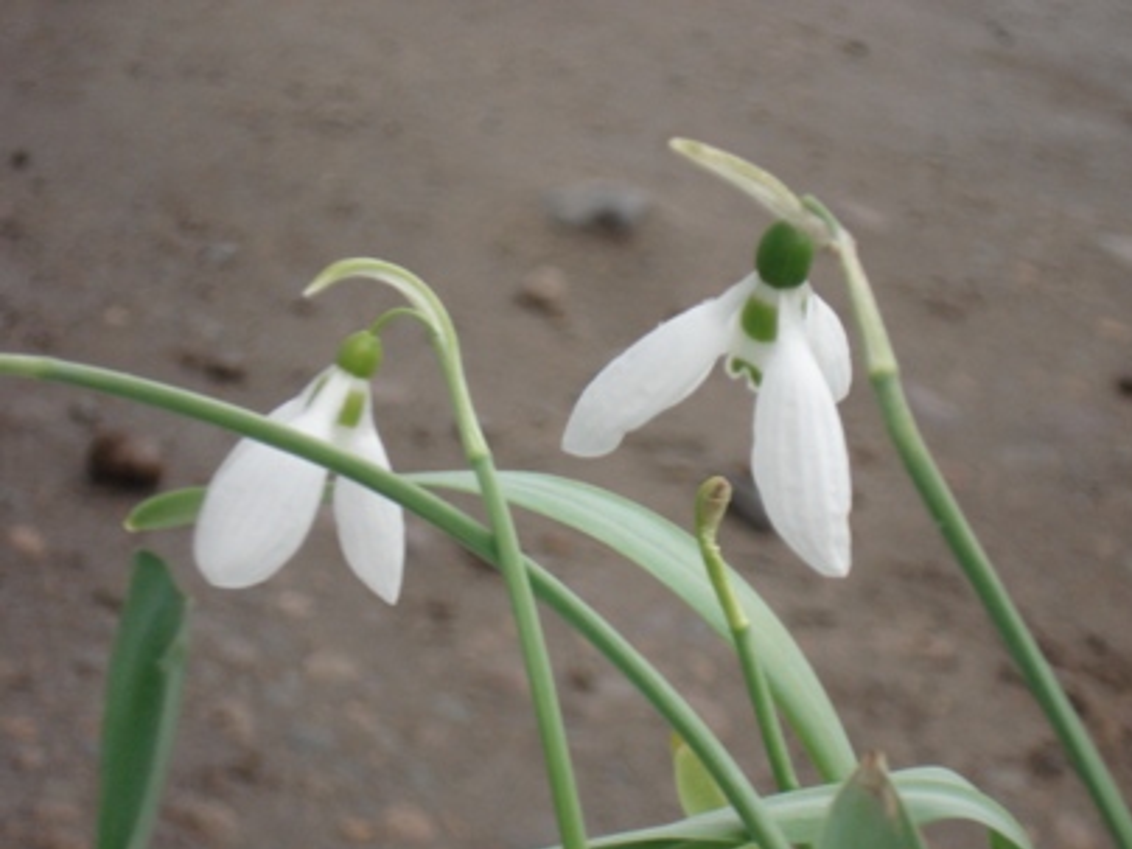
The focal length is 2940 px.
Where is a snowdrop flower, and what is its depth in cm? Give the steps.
Location: (771, 368)
Edge pixels: (685, 312), (847, 570)
Size in pixels = √((847 − 685)² + (570 − 312)²) = 305 px
Physical size ≈ 2.9 cm
Depth = focal length × physical size / size in pixels = 2940 × 2.9 / 305 = 28.0 cm
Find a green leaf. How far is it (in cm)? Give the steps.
Location: (687, 584)
Edge pixels: (452, 472), (850, 746)
Size in pixels = √((850 − 452)² + (746 − 472)²) = 483 px
Physical size ≈ 5.7 cm
Depth = focal length × physical size / size in pixels = 2940 × 5.7 / 483 = 34.7 cm
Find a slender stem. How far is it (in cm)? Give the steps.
Location: (741, 631)
Edge pixels: (701, 486), (785, 788)
Size in pixels = √((785 − 701)² + (788 − 486)²) = 313 px
Physical size ≈ 3.1 cm
Depth = focal length × physical size / size in pixels = 2940 × 3.1 / 313 = 29.1 cm
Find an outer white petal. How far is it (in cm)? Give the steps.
Location: (802, 455)
Edge pixels: (783, 312), (822, 573)
Size in pixels = √((822 − 783)² + (573 − 312)²) = 264 px
Physical size ≈ 2.5 cm
Depth = focal length × physical size / size in pixels = 2940 × 2.5 / 264 = 27.8 cm
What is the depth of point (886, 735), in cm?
51.1
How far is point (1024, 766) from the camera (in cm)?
50.9
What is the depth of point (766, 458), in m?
0.278
